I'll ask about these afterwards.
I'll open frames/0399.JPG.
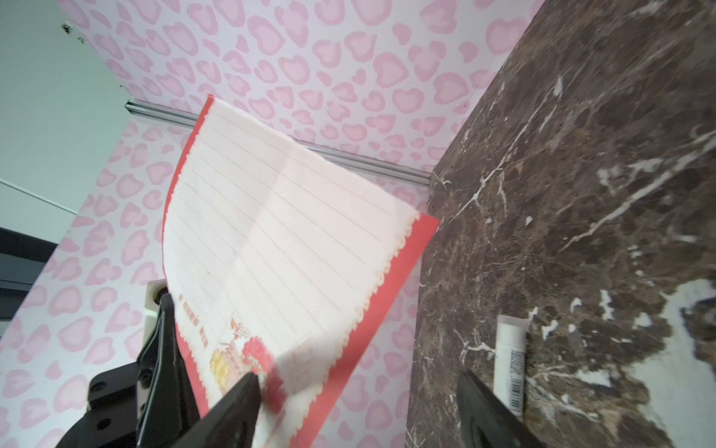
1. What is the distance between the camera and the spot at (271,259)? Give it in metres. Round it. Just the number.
0.11
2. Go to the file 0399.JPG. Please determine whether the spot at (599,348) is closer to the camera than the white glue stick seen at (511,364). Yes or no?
yes
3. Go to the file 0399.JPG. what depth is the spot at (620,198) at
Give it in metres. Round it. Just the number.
0.19
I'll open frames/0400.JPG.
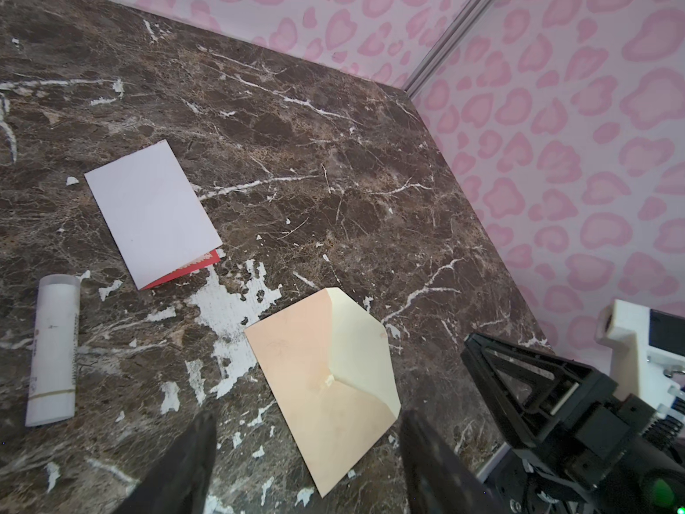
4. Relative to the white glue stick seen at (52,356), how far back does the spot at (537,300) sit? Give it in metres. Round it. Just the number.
0.54
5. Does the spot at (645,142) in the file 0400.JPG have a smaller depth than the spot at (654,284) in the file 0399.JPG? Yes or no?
no
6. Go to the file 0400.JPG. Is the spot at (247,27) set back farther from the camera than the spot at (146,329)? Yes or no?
yes
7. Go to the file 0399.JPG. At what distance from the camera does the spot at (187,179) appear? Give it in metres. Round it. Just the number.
0.16
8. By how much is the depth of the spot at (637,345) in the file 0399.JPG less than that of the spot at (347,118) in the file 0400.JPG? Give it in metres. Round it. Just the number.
0.43
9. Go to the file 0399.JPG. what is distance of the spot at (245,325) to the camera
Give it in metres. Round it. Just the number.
0.11
